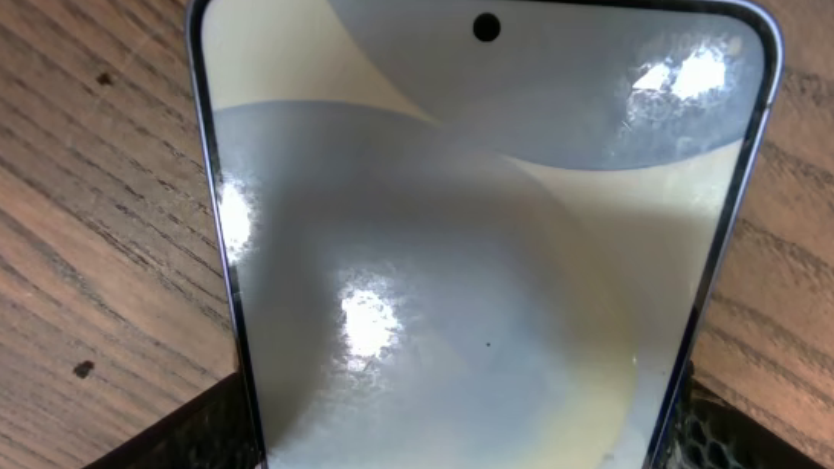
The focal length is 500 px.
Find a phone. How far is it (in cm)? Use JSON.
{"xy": [483, 135], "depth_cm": 6.4}
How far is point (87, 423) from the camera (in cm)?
9.9
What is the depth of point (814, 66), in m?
0.07
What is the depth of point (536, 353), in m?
0.08
